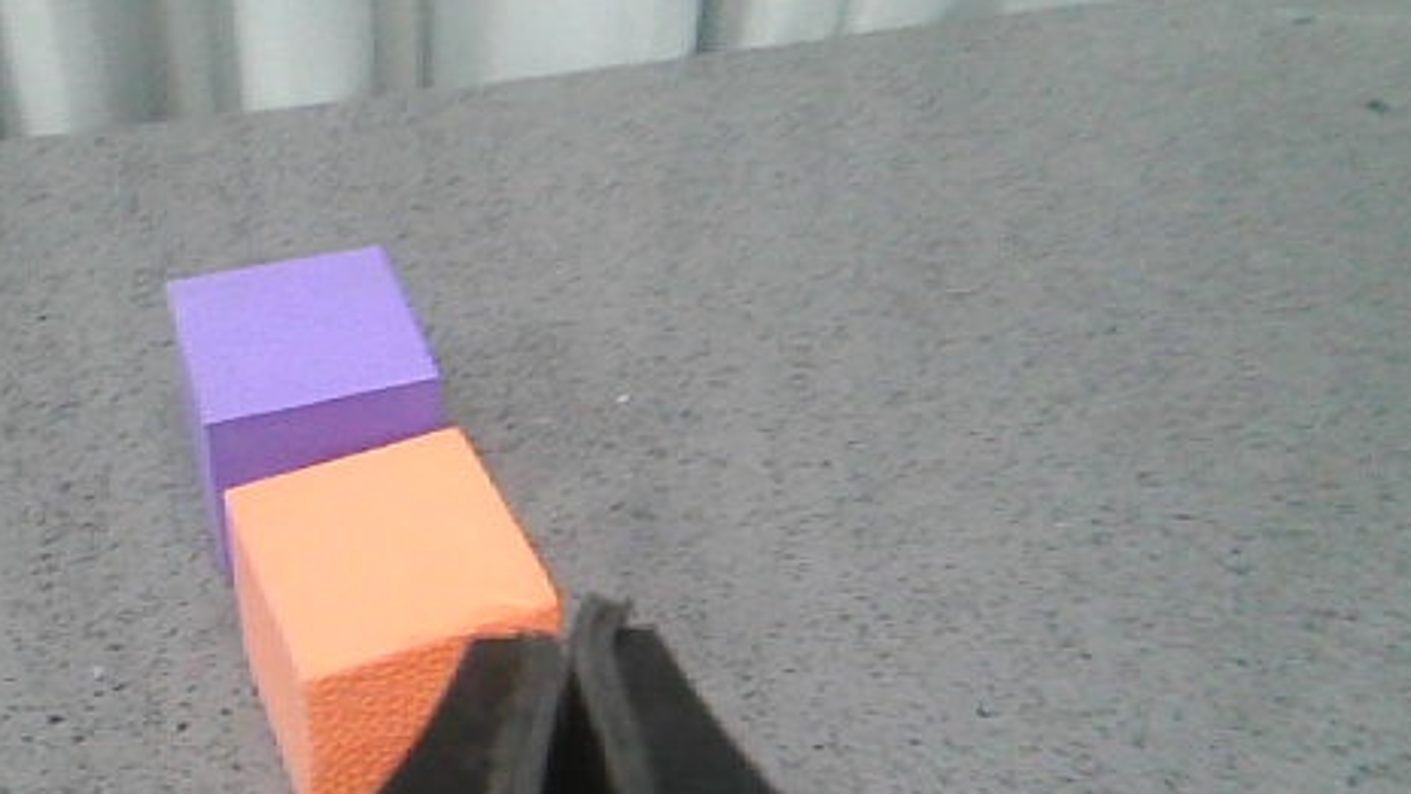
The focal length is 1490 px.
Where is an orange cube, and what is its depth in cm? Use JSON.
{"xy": [384, 558], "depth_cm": 33.4}
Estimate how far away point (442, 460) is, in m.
0.358
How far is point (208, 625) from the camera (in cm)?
39.3
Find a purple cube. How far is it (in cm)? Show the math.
Location: (308, 363)
Endpoints: (193, 423), (438, 375)
Span in the image = √((438 - 193)² + (423 - 375)²) = 250 px
Physical span ≈ 6.2 cm
Distance = focal length × physical span / span in the image = 1490 × 6.2 / 250 = 37.0 cm
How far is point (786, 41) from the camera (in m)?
0.650
